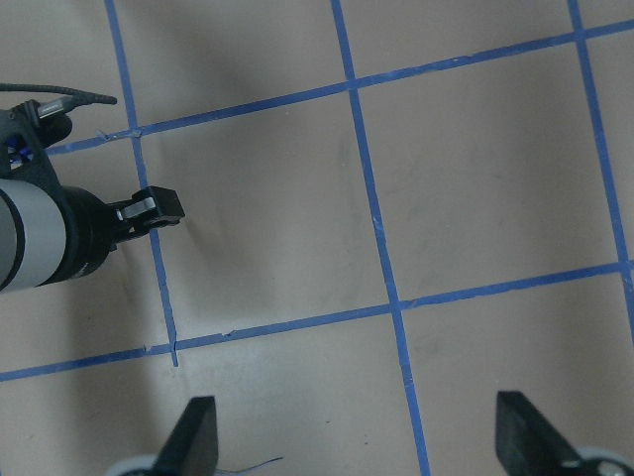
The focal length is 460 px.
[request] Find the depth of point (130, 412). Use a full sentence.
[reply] Looking through the camera, point (130, 412) is about 51.8 centimetres away.
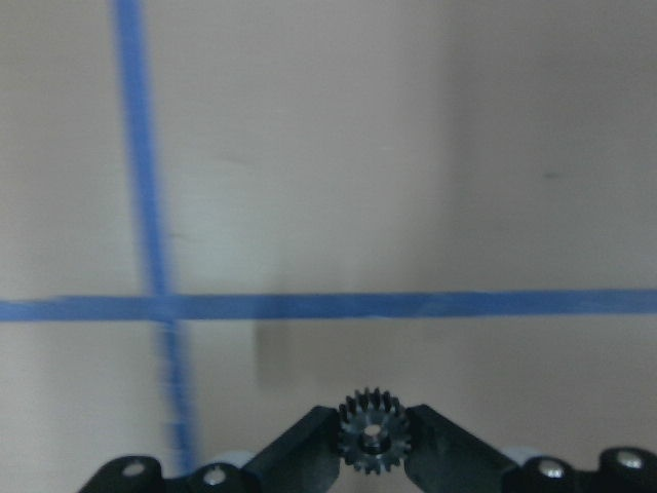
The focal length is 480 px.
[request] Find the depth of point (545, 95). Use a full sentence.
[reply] Looking through the camera, point (545, 95) is about 18.1 centimetres away.
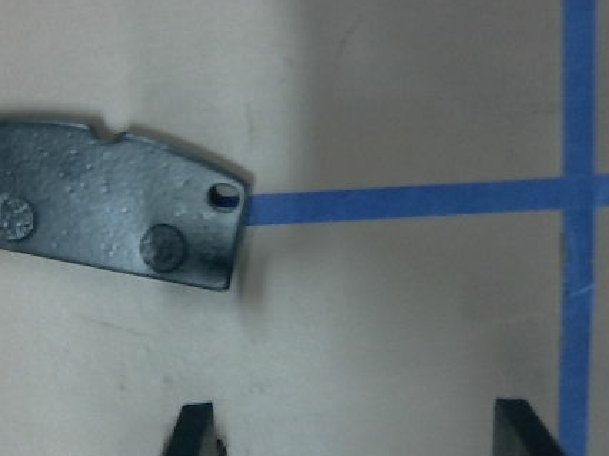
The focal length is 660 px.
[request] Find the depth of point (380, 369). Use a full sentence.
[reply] Looking through the camera, point (380, 369) is about 21.9 centimetres away.
